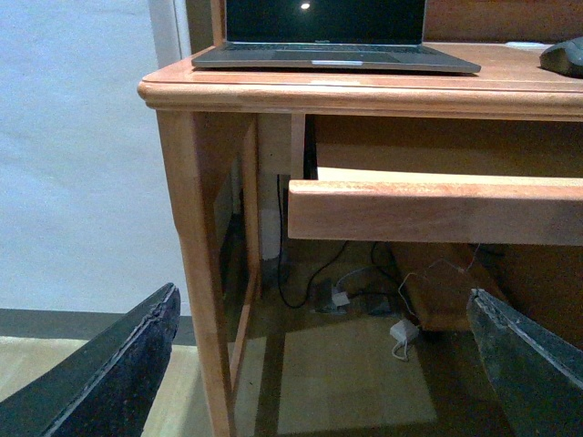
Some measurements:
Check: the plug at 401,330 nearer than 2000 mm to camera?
Yes.
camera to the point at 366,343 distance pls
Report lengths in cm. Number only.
96.7
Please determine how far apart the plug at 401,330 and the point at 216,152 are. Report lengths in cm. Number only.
77.0
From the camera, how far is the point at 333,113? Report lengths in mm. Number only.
323
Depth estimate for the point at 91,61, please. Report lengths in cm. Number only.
59.3
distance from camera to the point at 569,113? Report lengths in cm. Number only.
31.7
